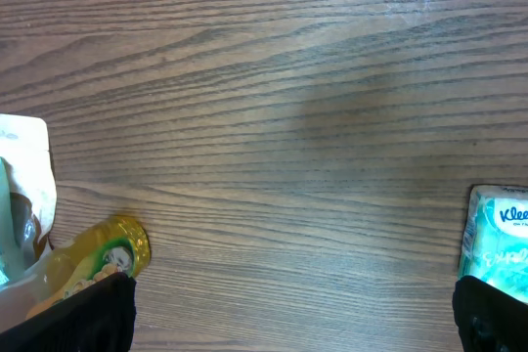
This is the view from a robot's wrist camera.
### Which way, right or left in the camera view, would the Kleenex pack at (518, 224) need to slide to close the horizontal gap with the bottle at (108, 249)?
left

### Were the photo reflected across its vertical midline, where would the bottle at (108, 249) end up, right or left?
right

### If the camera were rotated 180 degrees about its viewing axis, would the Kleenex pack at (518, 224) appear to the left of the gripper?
yes

